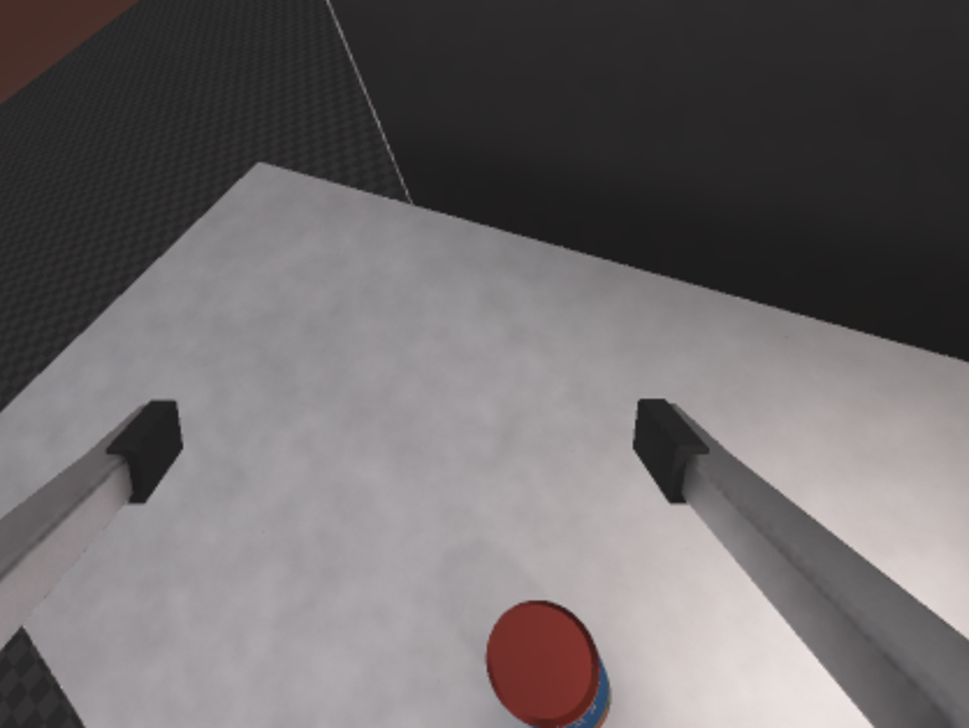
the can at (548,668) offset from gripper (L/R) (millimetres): 81 to the right
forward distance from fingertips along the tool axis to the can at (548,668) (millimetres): 142
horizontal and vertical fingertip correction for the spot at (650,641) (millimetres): 178 to the right; 299 down
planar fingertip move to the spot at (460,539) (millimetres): 44 to the right; 287 down
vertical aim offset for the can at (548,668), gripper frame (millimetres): 235 down
